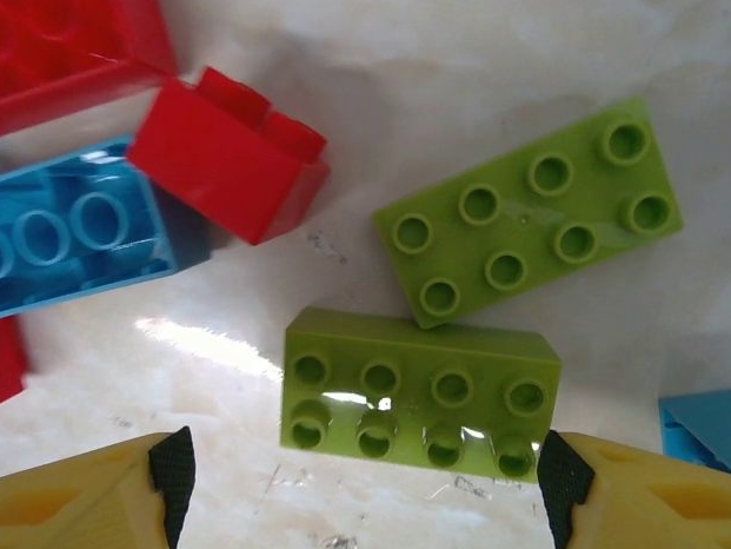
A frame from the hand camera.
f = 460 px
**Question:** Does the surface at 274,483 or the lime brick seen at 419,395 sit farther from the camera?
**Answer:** surface at 274,483

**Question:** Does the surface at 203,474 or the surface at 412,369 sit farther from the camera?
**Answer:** surface at 203,474

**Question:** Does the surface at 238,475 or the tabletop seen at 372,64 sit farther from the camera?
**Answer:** surface at 238,475

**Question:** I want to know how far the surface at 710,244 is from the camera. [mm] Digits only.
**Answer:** 111

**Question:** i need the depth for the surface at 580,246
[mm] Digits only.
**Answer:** 104

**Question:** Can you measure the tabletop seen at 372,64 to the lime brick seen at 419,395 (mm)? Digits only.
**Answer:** 80

